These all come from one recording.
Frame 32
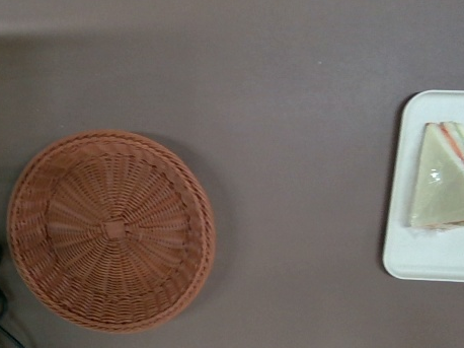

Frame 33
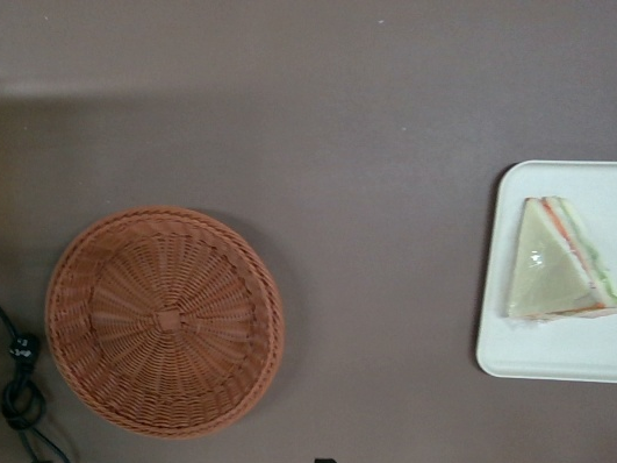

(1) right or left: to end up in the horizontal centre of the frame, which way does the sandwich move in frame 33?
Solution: left
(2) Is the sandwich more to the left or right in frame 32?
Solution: right
